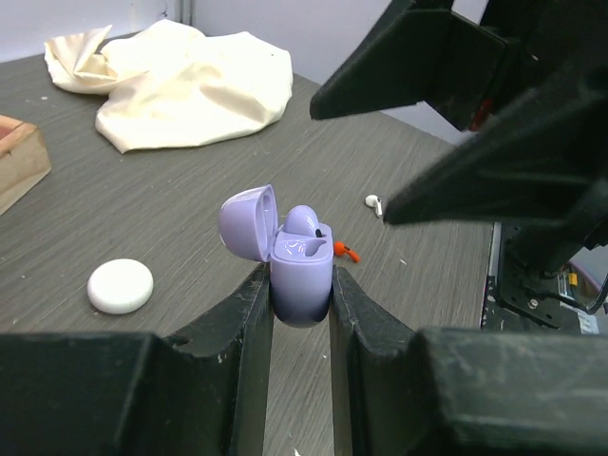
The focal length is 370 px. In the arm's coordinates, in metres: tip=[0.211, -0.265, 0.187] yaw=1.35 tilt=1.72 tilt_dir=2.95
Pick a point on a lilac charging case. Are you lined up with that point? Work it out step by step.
Lilac charging case: at (300, 256)
Where the gripper would land if lowered straight down: (298, 271)
Gap right in the image ≈ -0.005 m
Gap up in the image ≈ -0.021 m, after correcting for the viewing angle (in raw pixels, the point is above the landing spot)
Image right, in the arm's axes = (cos(yaw), sin(yaw)) = (cos(1.35), sin(1.35)) = (0.219, 0.976)
Image up, in the arm's axes = (-sin(yaw), cos(yaw)) = (-0.976, 0.219)
Move = gap right × image right + gap up × image up = -0.005 × (0.219, 0.976) + (-0.021) × (-0.976, 0.219) = (0.019, -0.009) m
Target = tip + move = (0.211, -0.265) + (0.019, -0.009) = (0.230, -0.274) m
Length of the move = √(0.019² + (-0.009)²) = 0.021 m
Lined up (within 0.02 m)? 0.021 ≥ 0.02, so no
